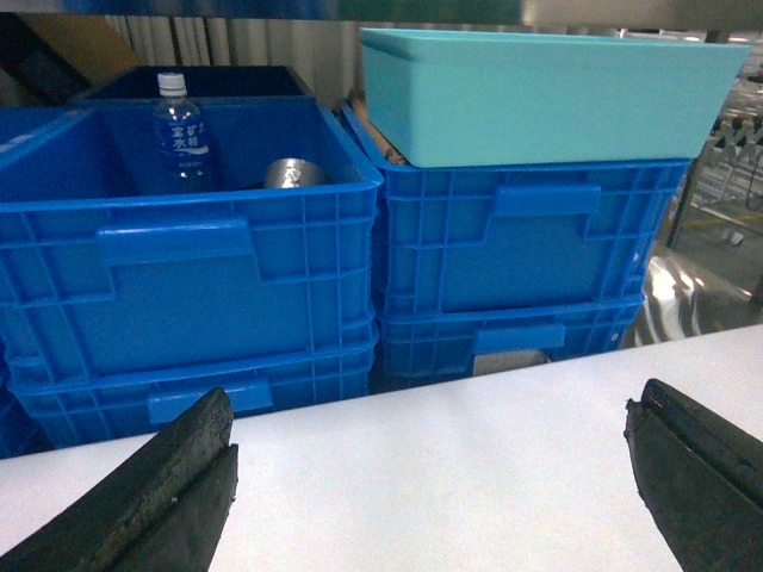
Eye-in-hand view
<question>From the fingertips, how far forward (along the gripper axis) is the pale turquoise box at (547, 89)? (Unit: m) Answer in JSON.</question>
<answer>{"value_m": 0.362}</answer>
